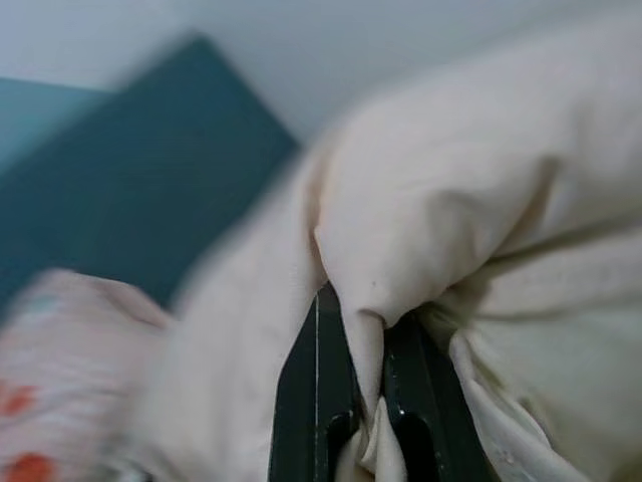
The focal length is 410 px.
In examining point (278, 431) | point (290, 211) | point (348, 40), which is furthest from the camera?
point (348, 40)

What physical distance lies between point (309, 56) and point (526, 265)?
2.869 ft

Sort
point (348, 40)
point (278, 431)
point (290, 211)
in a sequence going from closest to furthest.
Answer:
point (278, 431) < point (290, 211) < point (348, 40)

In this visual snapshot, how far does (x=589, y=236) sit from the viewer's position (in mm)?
86

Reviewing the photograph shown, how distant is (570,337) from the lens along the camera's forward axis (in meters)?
0.085

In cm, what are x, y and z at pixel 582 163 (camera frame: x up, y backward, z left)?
(1.5, -8.1, -5.2)

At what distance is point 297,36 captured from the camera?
33.50 inches

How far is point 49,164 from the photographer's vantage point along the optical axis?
0.864 m

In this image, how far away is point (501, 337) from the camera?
0.283 feet

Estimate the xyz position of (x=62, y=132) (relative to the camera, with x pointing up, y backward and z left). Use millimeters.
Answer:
(226, -877, 560)

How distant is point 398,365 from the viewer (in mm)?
74

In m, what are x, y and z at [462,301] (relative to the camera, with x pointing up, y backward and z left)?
(-0.015, -0.091, -0.032)

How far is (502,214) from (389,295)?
2.9 centimetres

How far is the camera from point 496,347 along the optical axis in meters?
0.085

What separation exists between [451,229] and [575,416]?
44 millimetres

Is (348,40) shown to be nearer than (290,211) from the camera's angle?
No

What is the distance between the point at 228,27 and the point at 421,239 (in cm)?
97.6

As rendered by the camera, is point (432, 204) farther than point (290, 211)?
No

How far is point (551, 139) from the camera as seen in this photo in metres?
0.082

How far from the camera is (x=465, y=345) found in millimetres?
84

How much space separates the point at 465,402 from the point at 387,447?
0.017 meters

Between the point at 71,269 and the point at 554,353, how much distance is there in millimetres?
979

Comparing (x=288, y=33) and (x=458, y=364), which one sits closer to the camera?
(x=458, y=364)
